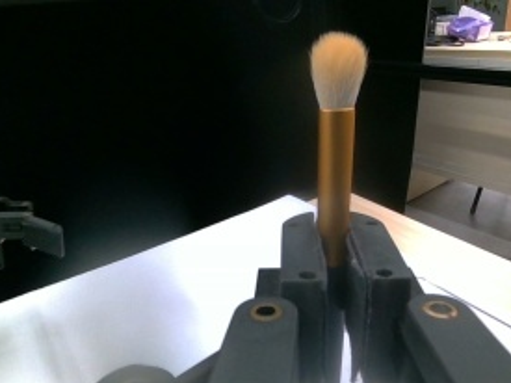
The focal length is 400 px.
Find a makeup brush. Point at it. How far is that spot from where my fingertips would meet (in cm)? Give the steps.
Where the fingertips would meet: pixel (326, 253), depth: about 11.2 cm
Makeup brush: pixel (335, 140), depth: about 8.6 cm
Ahead = object depth - fingertip depth = 8.6 - 11.2 = -2.6 cm
Right of the fingertips: about 0.0 cm
Down from the fingertips: about -2.6 cm
Straight-line distance = sqrt(ahead^2 + right^2 + down^2) = sqrt((-2.6)^2 + 0.0^2 + (-2.6)^2) = 3.7 cm
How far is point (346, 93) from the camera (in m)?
0.084
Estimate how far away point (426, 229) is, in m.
0.535
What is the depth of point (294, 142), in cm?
155.5
